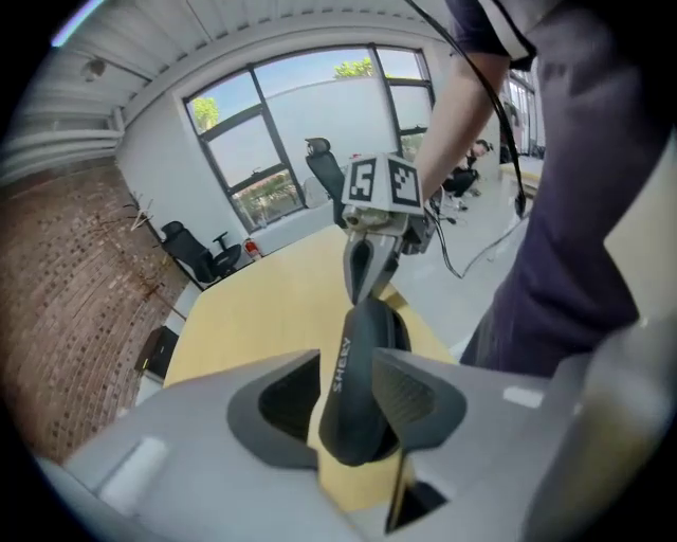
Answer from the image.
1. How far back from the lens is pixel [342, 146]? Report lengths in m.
1.78m or so.
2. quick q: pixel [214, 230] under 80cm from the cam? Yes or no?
no
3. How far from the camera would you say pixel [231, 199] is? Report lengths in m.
Maybe 1.73m.
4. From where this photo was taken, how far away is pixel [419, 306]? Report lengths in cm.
Approximately 100cm.
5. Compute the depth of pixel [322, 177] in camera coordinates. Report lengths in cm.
108cm from the camera.
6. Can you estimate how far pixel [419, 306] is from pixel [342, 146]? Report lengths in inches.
About 82in.
